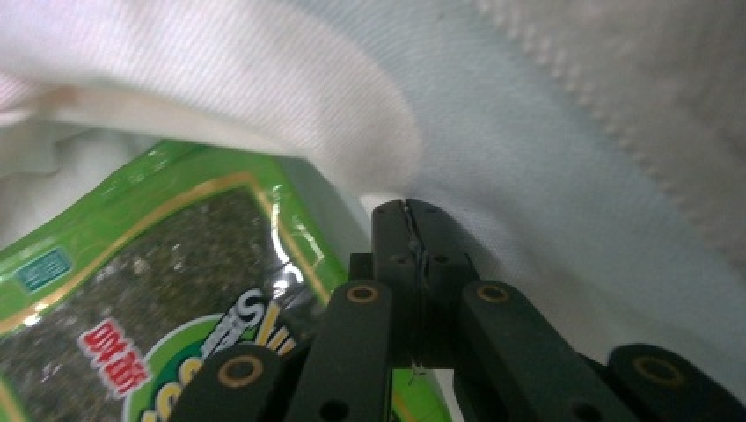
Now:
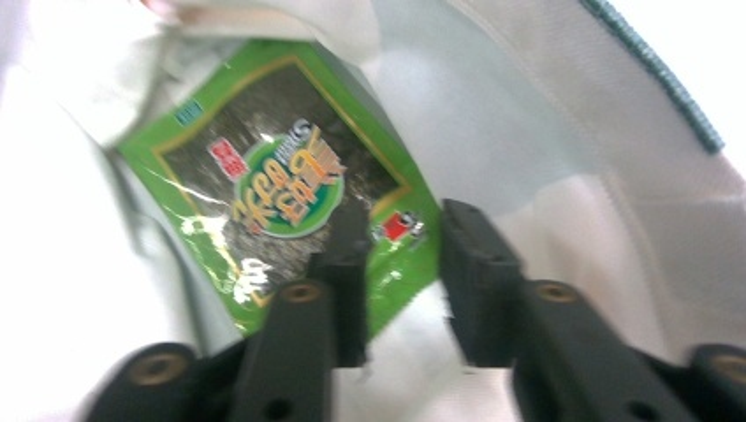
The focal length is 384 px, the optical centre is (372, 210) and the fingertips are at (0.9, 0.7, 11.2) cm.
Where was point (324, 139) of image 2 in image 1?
[284, 325]
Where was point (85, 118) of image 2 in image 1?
out of view
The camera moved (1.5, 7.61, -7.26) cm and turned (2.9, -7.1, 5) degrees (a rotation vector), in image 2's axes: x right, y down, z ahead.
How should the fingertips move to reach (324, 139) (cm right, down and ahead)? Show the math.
Same point in image 1: (284, 325)
Lens distortion: small
Without the rotation = (284, 325) rotated by (-2.9, 7.1, -5) degrees = (343, 349)
Disparity in y = 349 - 139 = 210 px
Pixels from centre = 349 - 210 = 139 px
Depth = (focal length × move down - pixels from centre × move ahead) / disparity = (384 × 7.61 - 139 × (-7.26)) / 210 = (2922.24 - (-1009.14)) / 210 = 3931.38 / 210 = 18.7 cm
Right of the camera = (x - centre x) × depth / focal length = (324 - 372) × 18.7 / 384 = -2.3 cm
Down from the camera = (y - centre y) × depth / focal length = (139 - 210) × 18.7 / 384 = -3.5 cm
From the fingertips = (right, down, depth) - fingertips = (-2.3, -3.5, 18.7) - (0.9, 0.7, 11.2) = (-3.2, -4.2, 7.5) cm
Between the fingers? no
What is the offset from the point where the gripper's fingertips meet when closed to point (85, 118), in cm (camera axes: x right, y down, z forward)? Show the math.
Same point in image 1: out of view, so can't triangulate
Depth ≈ 17.4 cm
Right of the camera ≈ -13.2 cm
Down from the camera ≈ -4.2 cm
From the fingertips = (right, down, depth) - fingertips = (-13.2, -4.2, 17.4) - (0.9, 0.7, 11.2) = (-14.1, -4.9, 6.2) cm
Between the fingers? no
